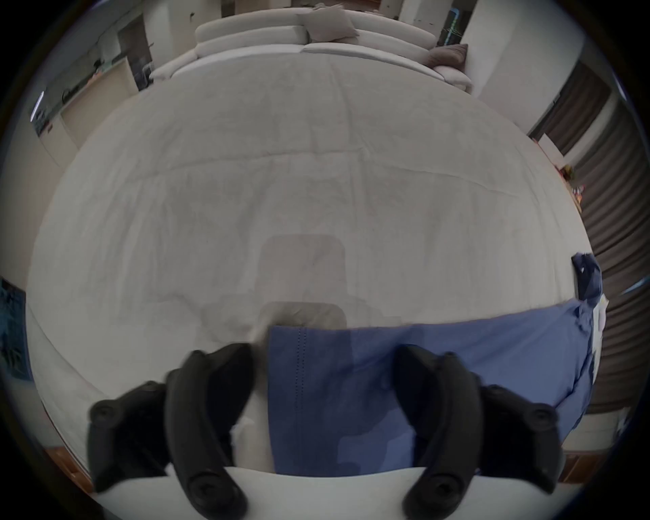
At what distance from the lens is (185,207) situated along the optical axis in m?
0.122

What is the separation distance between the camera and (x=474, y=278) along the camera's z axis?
0.123 metres

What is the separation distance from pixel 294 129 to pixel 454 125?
0.269 metres

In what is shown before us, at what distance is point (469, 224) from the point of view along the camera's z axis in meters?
0.141

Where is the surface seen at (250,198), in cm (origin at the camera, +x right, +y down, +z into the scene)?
(-5.4, -4.5, 12.8)

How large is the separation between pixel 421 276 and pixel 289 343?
9.4 centimetres

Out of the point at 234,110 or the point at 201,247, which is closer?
the point at 201,247

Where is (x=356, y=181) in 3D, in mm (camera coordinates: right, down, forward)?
(25, -62, 141)

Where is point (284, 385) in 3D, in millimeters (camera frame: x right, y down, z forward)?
(-22, 67, 88)

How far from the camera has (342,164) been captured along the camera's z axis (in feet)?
0.482

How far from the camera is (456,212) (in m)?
0.144

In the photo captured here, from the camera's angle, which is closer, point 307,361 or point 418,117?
point 307,361

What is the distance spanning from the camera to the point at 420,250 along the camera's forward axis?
0.126m

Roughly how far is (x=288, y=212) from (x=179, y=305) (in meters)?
0.097

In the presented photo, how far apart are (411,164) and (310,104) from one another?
144 mm

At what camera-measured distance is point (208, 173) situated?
13.4cm

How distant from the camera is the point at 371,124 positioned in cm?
17.6

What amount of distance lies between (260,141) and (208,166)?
5.3 cm

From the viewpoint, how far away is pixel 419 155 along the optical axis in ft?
0.541

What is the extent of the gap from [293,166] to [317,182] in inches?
1.03

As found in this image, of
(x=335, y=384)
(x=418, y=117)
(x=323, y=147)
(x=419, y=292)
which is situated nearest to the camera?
(x=335, y=384)

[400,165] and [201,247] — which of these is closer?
[201,247]

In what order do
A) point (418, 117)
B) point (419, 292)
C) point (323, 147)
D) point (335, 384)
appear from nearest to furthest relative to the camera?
point (335, 384) < point (419, 292) < point (323, 147) < point (418, 117)
